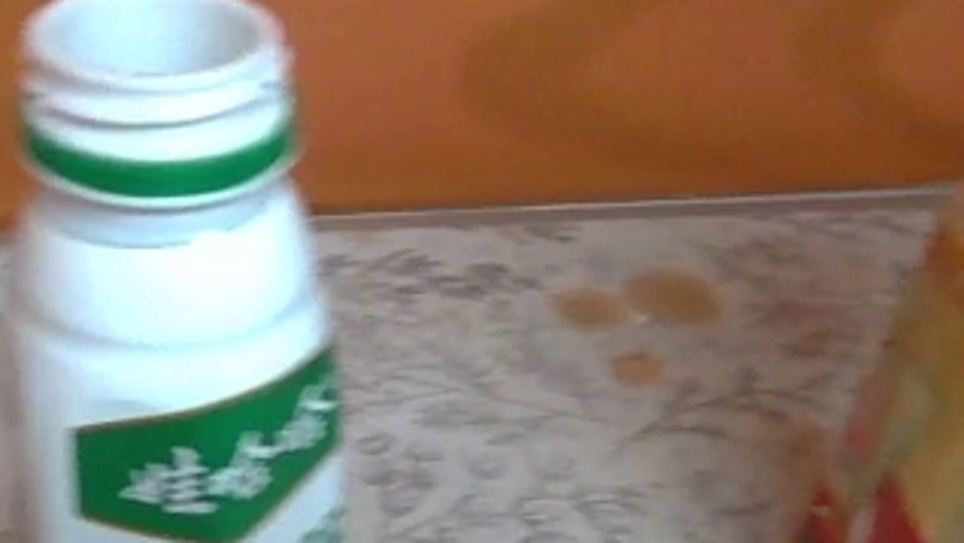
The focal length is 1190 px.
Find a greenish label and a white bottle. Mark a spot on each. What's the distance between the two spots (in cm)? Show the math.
Greenish label: at (195, 477), depth ≈ 18.7 cm
White bottle: at (168, 317), depth ≈ 17.3 cm
Gap in the image plane ≈ 2.4 cm
Depth gap = 18.7 - 17.3 = 1.4 cm
Distance = sqrt(gap in the image plane^2 + depth gap^2) = sqrt(2.4^2 + 1.4^2) = 2.8 cm
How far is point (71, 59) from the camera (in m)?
0.169
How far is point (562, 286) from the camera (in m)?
0.488
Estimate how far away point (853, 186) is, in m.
0.614
